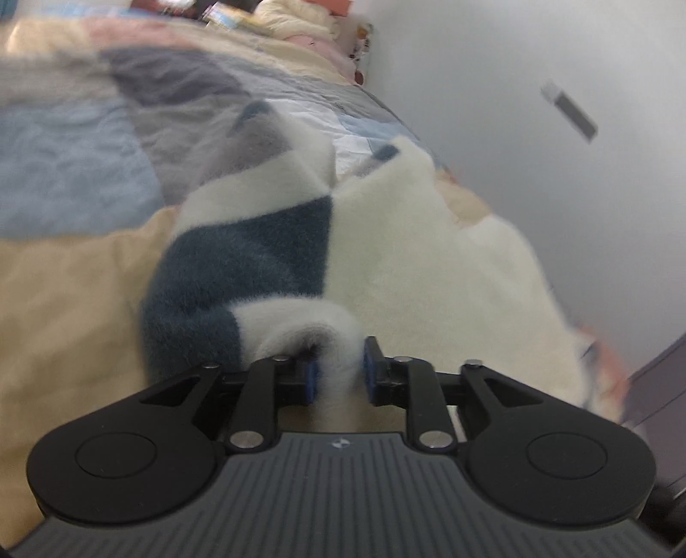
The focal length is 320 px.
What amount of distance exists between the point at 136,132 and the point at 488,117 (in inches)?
69.09

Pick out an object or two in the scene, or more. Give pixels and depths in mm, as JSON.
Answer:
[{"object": "white wall", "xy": [536, 180], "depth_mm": 1447}]

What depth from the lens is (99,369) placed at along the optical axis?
120mm

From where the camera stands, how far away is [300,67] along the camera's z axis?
0.682m

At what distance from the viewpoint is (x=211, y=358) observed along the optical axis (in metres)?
0.112

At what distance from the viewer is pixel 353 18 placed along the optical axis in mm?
1712

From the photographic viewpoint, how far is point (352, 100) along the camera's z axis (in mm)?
711

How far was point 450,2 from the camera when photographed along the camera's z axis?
1360 millimetres

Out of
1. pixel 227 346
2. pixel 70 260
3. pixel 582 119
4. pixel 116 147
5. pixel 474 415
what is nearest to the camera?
pixel 474 415

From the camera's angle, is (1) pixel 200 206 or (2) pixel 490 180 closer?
(1) pixel 200 206

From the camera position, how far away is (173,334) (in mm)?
111

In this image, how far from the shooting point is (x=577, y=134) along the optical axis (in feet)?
4.082

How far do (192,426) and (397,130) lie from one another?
2.657ft

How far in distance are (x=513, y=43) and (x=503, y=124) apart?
0.516 metres

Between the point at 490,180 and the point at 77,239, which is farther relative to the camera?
the point at 490,180

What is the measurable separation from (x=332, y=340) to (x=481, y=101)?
6.057 feet

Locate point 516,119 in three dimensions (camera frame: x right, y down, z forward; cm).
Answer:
(93.6, -80.9, 142.0)

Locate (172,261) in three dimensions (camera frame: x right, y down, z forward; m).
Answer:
(-0.076, -0.003, 0.128)
